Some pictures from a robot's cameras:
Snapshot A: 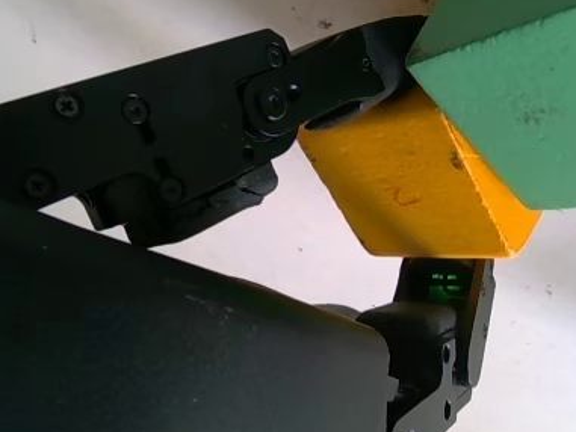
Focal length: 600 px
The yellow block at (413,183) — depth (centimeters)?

The yellow block at (413,183) is at a depth of 12.9 centimetres.

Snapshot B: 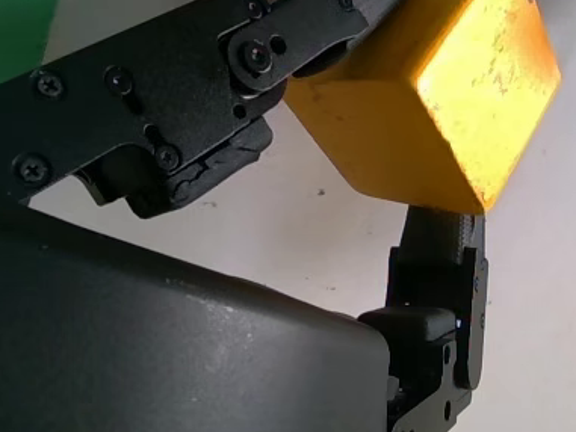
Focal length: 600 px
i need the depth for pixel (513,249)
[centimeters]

Looking through the camera, pixel (513,249) is about 31.5 centimetres away.

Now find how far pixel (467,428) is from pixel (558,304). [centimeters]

The real-world distance between pixel (558,304) and pixel (467,428) is approximately 10.6 centimetres.

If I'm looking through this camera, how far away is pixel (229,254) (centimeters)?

Measured from the camera, pixel (229,254) is 26.5 centimetres away.

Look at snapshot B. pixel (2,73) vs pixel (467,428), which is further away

Ranking pixel (2,73) and pixel (467,428) by depth, the farther comes out as pixel (467,428).

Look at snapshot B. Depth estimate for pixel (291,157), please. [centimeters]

By my estimate, pixel (291,157) is 24.7 centimetres from the camera.

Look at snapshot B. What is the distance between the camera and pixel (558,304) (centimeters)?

The camera sees pixel (558,304) at a depth of 35.0 centimetres.

